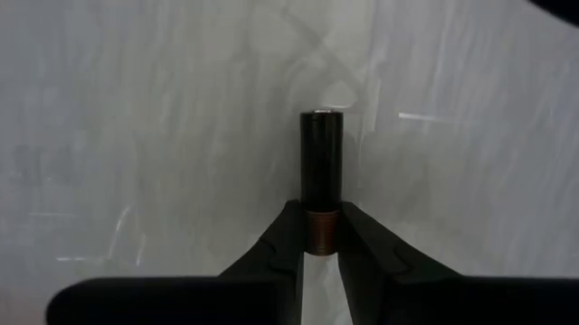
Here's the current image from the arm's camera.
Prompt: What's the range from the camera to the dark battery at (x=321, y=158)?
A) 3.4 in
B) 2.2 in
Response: A

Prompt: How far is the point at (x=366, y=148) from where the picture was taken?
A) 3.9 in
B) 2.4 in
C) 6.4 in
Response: A

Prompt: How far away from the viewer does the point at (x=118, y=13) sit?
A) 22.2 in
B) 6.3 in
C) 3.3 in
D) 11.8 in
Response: C

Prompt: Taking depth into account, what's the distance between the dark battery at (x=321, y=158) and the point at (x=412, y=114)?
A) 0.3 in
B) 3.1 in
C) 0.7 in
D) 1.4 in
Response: D

